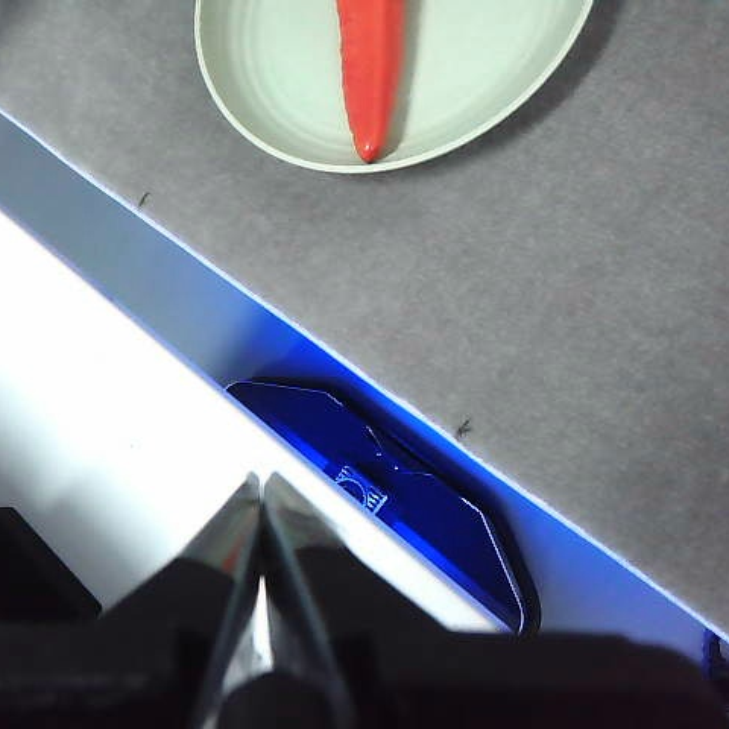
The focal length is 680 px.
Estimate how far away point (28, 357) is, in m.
0.404
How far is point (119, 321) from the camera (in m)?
0.384
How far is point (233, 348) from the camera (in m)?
1.188
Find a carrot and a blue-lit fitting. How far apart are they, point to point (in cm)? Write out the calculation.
Carrot: at (372, 69), depth ≈ 33.0 cm
Blue-lit fitting: at (388, 486), depth ≈ 92.1 cm
Difference in the image plane ≈ 32.9 cm
Depth difference = 92.1 - 33.0 = 59.1 cm
Straight-line distance = √(difference in the image plane² + depth difference²) = √(32.9² + 59.1²) = 67.6 cm
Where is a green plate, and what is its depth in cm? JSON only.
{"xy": [283, 85], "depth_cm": 36.7}
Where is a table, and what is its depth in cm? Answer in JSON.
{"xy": [448, 274], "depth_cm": 32.7}
